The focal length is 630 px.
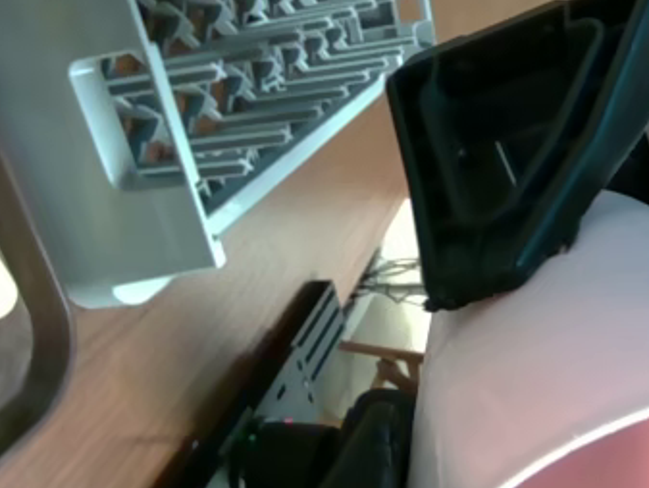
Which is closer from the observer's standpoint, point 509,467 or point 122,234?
point 509,467

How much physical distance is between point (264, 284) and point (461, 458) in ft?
1.568

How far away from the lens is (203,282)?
469 millimetres

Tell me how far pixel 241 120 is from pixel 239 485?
25.4 cm

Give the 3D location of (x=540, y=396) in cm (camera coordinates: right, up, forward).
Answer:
(2.2, -1.5, 6.1)

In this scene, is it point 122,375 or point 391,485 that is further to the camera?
point 122,375

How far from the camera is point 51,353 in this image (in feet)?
1.119

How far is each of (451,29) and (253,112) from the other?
1.361ft

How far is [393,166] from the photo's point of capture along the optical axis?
85.5 cm

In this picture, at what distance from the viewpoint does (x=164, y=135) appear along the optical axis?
0.981 ft

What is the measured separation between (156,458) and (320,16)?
1.151 feet

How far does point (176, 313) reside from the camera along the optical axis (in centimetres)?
44.0

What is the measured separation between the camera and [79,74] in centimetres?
29.4

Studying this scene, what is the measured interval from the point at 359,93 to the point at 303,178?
9.9 centimetres

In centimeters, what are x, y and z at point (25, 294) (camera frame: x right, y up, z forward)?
(-14.6, -2.4, 33.3)

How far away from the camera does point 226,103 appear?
46.9cm

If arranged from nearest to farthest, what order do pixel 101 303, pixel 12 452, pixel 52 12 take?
pixel 52 12 < pixel 12 452 < pixel 101 303

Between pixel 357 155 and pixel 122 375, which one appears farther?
pixel 357 155

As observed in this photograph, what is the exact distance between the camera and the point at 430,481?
68 millimetres

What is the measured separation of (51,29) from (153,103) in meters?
0.052

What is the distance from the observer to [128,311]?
1.318 ft

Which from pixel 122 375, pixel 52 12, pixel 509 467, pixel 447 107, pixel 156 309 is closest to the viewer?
pixel 509 467

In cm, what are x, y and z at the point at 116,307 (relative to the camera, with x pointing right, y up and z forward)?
(-12.1, -3.7, 39.2)
